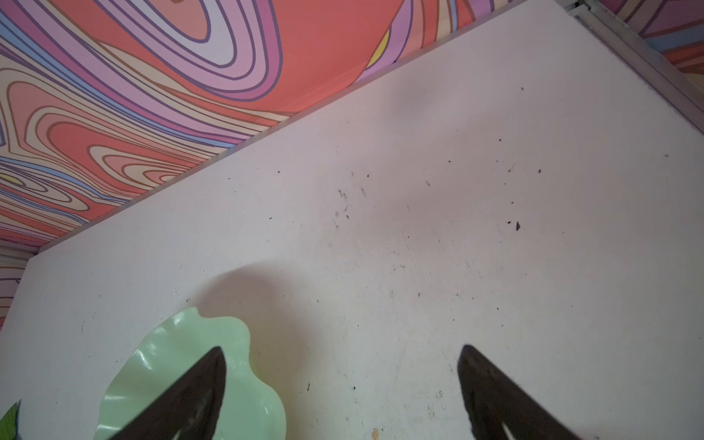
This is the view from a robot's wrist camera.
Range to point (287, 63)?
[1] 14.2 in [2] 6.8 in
1
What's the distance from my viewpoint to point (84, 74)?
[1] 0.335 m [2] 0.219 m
1
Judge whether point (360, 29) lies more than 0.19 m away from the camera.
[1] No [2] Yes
2
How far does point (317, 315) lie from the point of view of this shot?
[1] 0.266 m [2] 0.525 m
1
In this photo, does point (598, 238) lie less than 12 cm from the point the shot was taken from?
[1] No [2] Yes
1
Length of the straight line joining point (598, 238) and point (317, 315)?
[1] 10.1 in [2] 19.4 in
1
